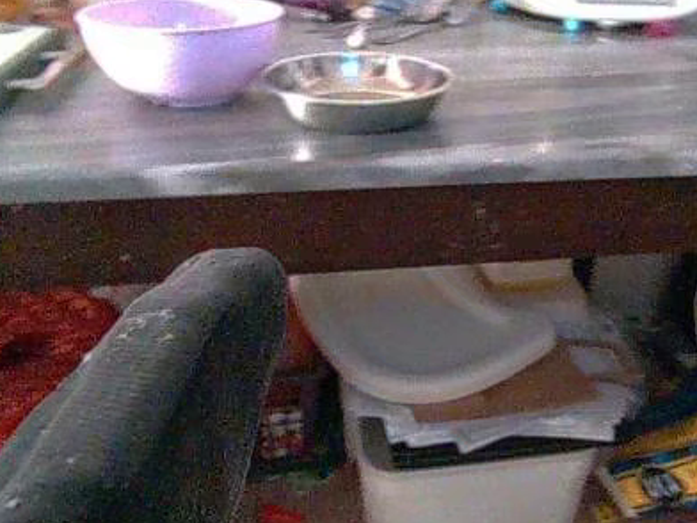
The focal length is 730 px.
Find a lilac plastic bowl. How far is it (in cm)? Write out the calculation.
Location: (176, 48)
Endpoints: (89, 50), (274, 50)
Size in pixels = 274 - 89 = 185 px
Actual size ≈ 11.9 cm
Depth = focal length · actual size / size in pixels = 730 · 11.9 / 185 = 47.0 cm
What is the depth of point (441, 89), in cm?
49.4
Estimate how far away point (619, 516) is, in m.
1.096
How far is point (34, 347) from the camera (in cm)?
68.2
